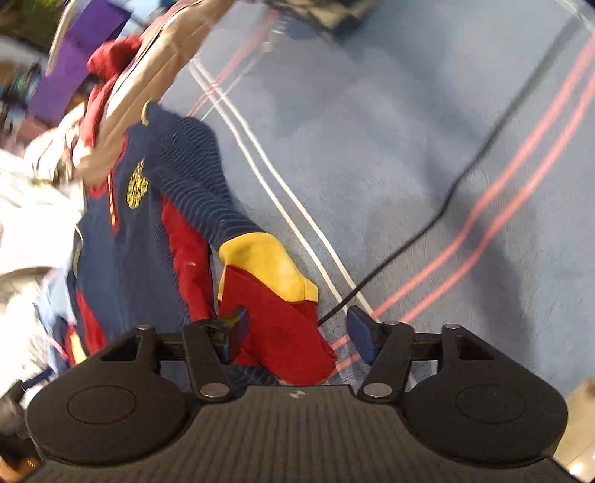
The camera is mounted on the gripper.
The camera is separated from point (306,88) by 22 cm.
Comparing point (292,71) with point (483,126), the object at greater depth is point (292,71).
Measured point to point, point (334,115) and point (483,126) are 11 cm apart.
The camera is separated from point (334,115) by 20 cm.
